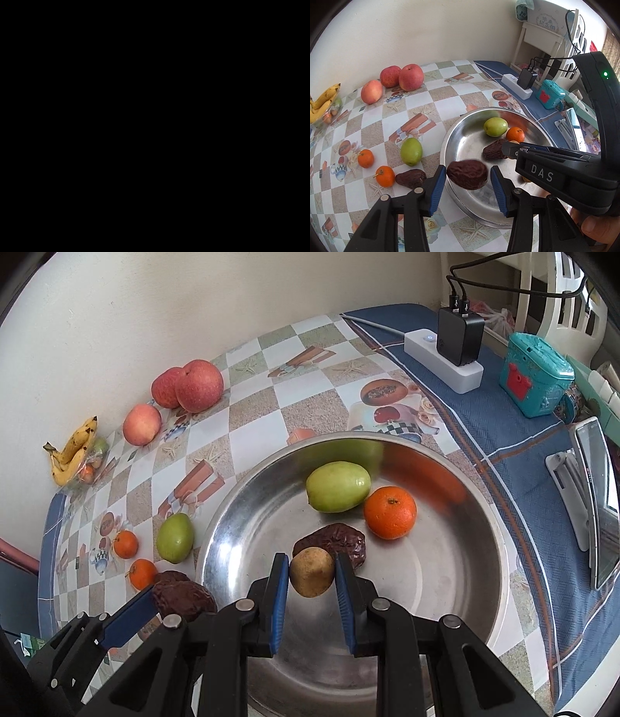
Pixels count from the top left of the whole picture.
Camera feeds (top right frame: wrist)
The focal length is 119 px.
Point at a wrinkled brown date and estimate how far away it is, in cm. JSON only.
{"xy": [467, 176], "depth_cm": 10.6}
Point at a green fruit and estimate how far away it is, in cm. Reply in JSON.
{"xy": [411, 151], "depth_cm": 16.6}
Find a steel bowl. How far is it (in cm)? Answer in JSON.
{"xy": [453, 196], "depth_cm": 14.0}
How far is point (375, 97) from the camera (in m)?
0.236
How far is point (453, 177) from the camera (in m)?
0.109
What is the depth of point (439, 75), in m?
0.349
